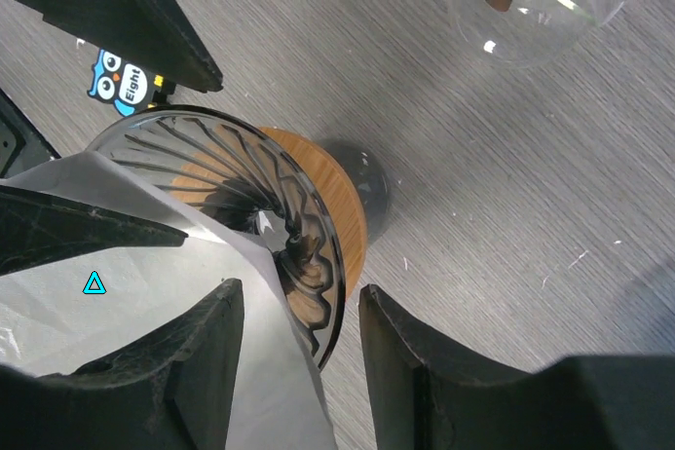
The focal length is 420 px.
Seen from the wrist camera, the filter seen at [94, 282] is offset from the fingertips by 2.7 inches left.
